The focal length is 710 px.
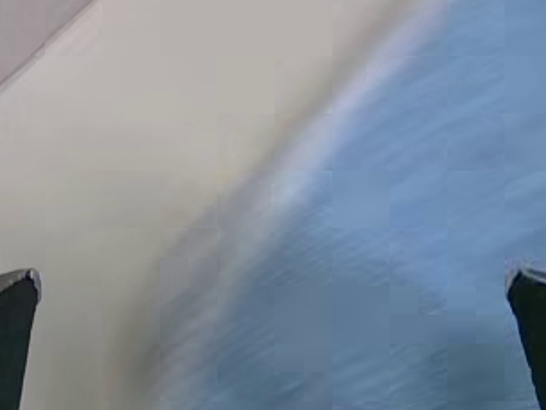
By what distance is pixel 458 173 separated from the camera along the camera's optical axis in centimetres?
17.2

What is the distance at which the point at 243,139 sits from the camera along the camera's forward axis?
194mm

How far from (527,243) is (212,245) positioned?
0.239 feet

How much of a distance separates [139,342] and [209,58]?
89 mm

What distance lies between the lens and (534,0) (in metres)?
0.20

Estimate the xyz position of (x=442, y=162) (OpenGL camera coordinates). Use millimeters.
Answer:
(40, 10, -174)

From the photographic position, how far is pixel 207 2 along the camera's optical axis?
22.5 centimetres

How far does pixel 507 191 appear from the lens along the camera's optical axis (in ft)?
0.55

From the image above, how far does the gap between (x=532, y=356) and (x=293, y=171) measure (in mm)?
93

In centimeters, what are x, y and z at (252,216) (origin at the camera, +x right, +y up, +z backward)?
(-0.5, -0.3, -18.0)

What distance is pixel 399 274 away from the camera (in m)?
0.16

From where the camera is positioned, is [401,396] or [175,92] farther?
[175,92]

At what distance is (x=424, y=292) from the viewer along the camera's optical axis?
154 millimetres

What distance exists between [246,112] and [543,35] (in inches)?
3.10

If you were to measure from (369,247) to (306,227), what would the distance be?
17 mm

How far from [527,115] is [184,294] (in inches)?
3.67

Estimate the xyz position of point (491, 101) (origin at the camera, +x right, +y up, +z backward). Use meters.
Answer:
(0.053, 0.025, -0.181)

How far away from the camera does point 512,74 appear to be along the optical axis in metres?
0.18

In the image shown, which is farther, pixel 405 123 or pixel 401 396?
pixel 405 123

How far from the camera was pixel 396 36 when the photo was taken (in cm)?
20.1
